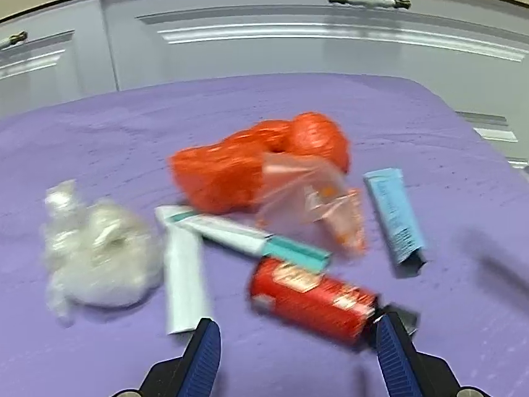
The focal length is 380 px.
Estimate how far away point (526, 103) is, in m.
0.590
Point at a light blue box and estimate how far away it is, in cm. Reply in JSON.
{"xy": [398, 213], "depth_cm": 19.2}
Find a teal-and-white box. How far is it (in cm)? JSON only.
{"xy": [249, 241], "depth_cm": 18.4}
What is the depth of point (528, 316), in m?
0.160
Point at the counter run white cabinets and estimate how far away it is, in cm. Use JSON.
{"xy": [324, 46], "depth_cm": 51.9}
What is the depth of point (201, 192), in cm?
19.5
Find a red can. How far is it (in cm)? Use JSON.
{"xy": [311, 300], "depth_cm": 14.8}
